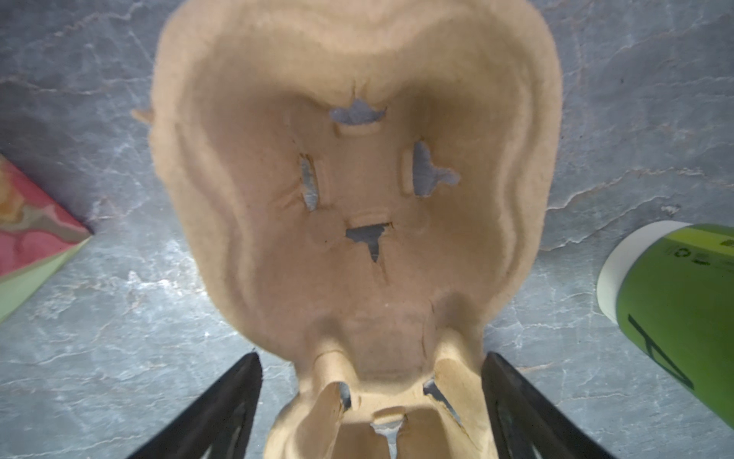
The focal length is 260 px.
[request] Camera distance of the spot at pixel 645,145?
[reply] 12 centimeters
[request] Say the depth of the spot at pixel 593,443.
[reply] 6 centimeters
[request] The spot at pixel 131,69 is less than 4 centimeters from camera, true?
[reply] no
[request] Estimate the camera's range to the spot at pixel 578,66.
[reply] 11 centimeters
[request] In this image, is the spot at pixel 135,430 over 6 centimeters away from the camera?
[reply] yes
